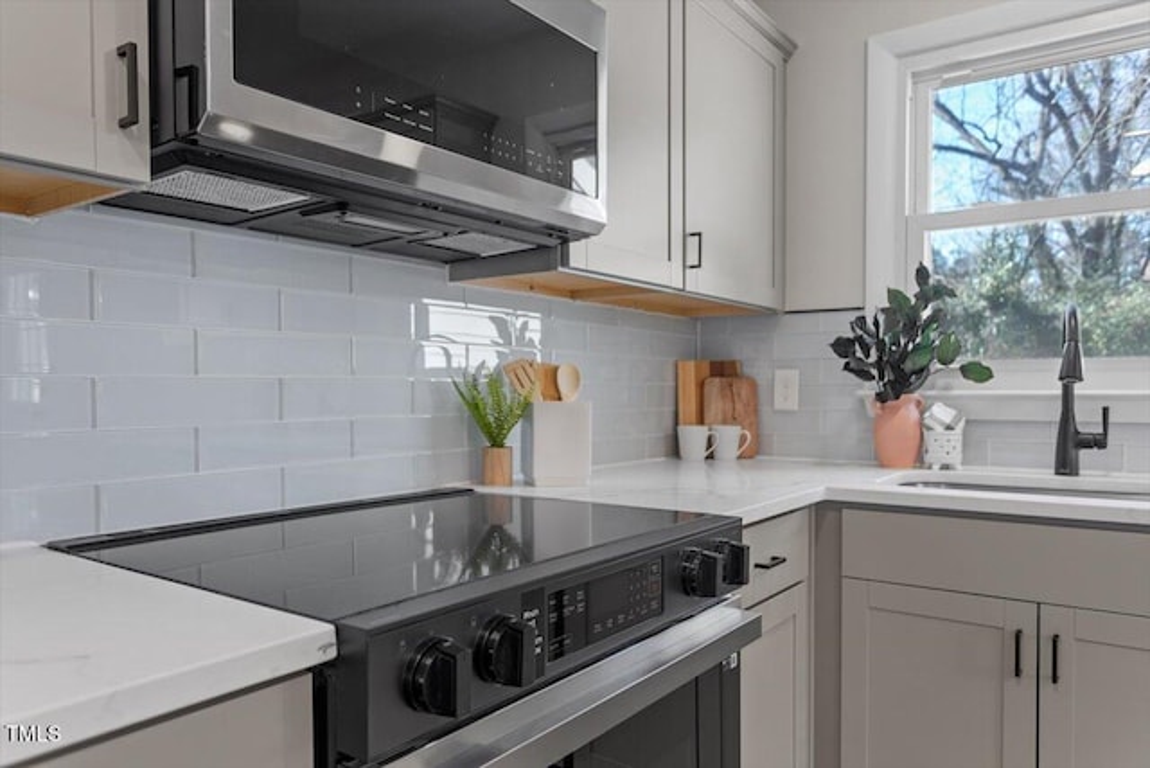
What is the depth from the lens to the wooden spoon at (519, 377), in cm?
181.2
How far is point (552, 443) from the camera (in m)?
1.77
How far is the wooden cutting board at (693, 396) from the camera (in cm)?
257.2
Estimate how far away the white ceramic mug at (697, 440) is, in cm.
247.1
